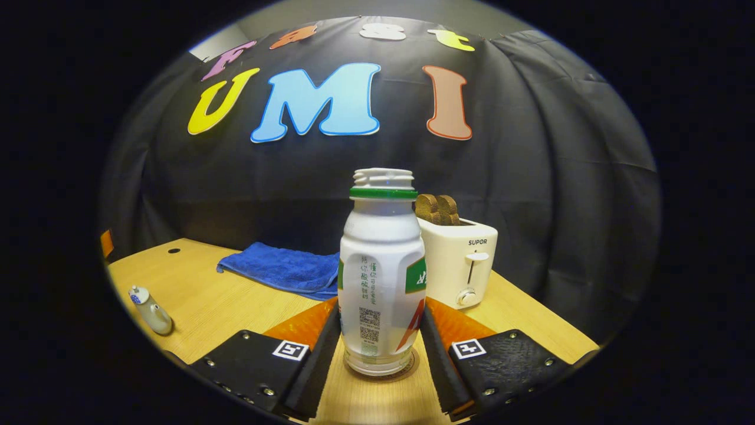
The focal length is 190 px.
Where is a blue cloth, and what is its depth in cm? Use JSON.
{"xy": [299, 272], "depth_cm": 35.0}
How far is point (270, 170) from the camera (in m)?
0.426
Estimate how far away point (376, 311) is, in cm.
8.9
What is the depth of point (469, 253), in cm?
24.1
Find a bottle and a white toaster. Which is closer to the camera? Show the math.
Bottle: at (381, 264), depth ~ 8.4 cm
White toaster: at (460, 245), depth ~ 23.9 cm
Compare the depths: 8.4 < 23.9
Answer: bottle
